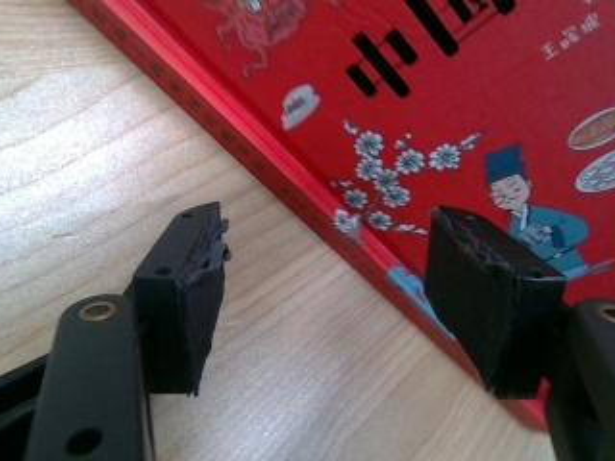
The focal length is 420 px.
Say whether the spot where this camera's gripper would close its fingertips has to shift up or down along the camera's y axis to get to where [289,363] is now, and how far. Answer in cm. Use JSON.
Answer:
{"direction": "down", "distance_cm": 3.5}

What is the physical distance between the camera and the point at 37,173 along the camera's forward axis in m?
0.088

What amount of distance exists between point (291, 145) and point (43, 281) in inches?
2.56

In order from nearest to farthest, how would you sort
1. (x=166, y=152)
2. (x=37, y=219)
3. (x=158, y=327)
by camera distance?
(x=158, y=327) → (x=37, y=219) → (x=166, y=152)

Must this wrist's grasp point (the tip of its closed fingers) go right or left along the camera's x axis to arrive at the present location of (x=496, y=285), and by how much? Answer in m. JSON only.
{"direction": "right", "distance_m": 0.029}

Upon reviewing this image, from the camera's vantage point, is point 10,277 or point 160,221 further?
point 160,221

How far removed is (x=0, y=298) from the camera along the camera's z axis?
7.9 centimetres

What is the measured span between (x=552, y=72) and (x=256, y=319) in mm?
91

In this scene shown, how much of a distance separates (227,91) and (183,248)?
0.047 m

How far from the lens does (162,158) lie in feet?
0.347

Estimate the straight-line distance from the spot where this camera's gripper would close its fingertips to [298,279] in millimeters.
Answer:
18

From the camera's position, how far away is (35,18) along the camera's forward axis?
0.308 ft

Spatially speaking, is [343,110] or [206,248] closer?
[206,248]

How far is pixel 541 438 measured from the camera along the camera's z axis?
7.07 inches

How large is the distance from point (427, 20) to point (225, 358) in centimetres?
9.2

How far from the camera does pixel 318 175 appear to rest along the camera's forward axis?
0.112 m

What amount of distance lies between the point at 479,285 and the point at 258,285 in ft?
0.192

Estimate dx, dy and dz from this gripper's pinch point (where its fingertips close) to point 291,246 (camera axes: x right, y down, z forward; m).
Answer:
(-0.009, 0.003, 0.012)

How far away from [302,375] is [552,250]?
0.258 feet

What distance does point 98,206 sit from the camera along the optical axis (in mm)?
94

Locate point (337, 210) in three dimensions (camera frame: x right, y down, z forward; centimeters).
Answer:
(0.8, -0.6, 11.5)

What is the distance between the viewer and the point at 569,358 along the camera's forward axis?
0.065 m

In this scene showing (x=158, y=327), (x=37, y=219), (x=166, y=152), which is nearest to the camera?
(x=158, y=327)

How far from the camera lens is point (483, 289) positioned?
0.077 meters

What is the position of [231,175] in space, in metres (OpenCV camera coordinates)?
(-0.021, -0.015, 0.115)

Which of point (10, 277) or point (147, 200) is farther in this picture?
point (147, 200)

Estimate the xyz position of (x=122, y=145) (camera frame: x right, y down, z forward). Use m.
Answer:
(-0.046, -0.021, 0.100)
